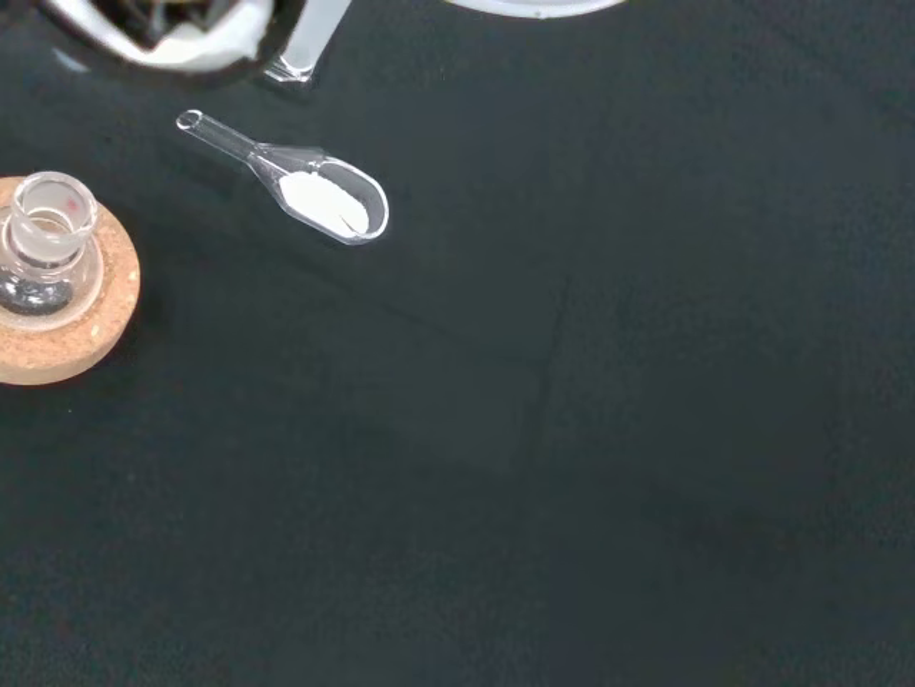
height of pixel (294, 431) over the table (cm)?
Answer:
It's 0.0 centimeters up.
